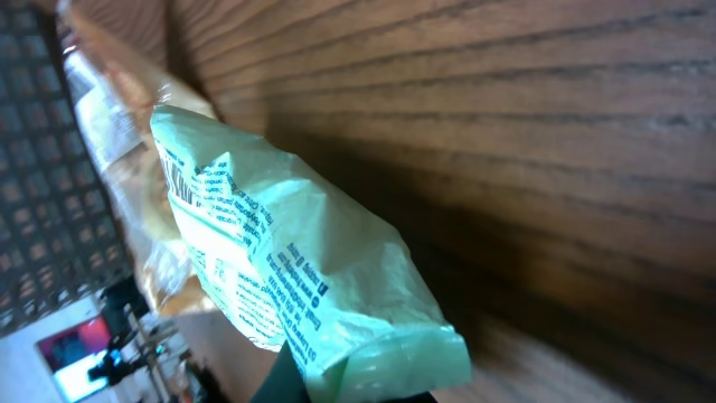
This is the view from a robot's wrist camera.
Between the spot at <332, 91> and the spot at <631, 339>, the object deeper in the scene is the spot at <332, 91>.
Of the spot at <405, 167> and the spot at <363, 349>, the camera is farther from the spot at <405, 167>.
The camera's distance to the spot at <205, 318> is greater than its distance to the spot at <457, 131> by 291 mm.
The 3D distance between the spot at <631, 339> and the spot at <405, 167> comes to 58 mm.
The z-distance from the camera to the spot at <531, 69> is 64 mm.
